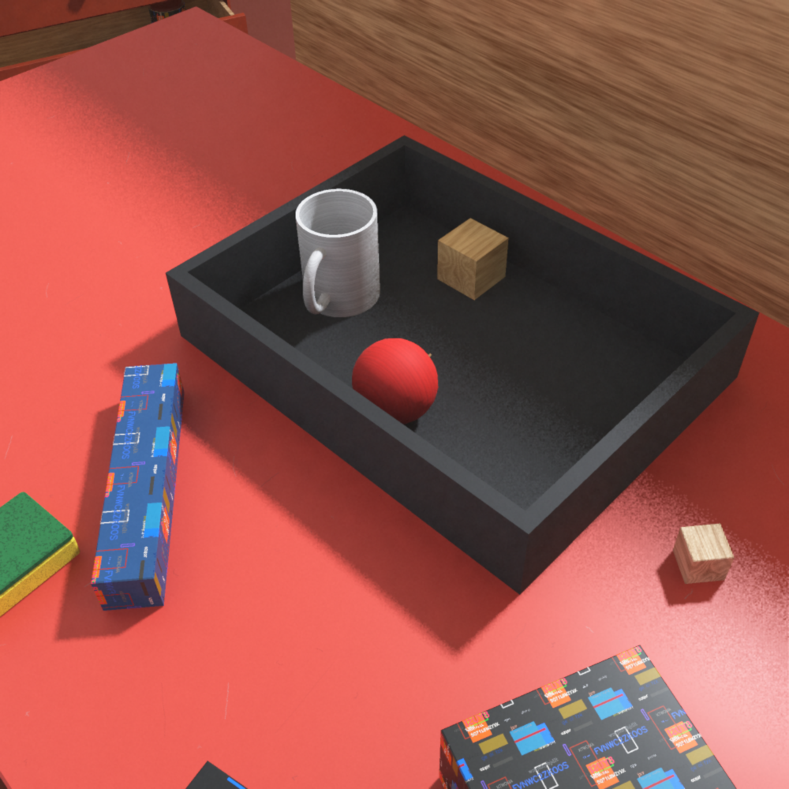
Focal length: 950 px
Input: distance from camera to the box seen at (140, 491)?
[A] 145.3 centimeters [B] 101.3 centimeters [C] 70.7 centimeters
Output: [C] 70.7 centimeters
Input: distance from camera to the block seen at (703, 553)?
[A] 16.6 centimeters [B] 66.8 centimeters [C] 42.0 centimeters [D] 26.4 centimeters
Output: [B] 66.8 centimeters
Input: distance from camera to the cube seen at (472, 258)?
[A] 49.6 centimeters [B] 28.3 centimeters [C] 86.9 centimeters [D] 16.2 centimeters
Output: [C] 86.9 centimeters
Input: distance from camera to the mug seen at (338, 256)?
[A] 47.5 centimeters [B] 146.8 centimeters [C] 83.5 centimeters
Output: [C] 83.5 centimeters
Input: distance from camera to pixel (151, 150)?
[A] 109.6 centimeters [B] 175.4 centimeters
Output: [A] 109.6 centimeters
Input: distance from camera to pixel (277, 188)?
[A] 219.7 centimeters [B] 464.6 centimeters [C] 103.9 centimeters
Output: [C] 103.9 centimeters
